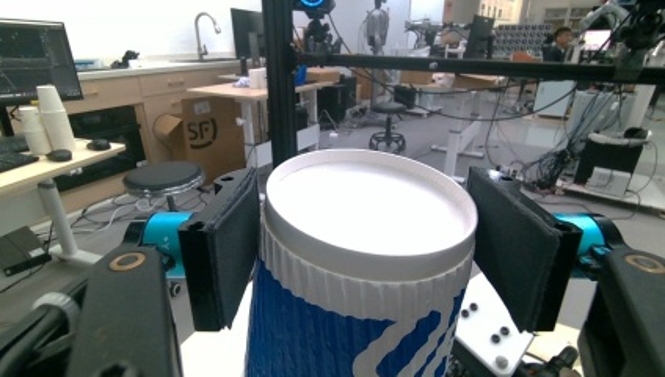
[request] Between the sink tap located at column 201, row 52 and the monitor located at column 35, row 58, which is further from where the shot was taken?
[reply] the sink tap
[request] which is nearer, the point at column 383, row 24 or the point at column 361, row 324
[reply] the point at column 361, row 324
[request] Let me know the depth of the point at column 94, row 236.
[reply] ~195 cm
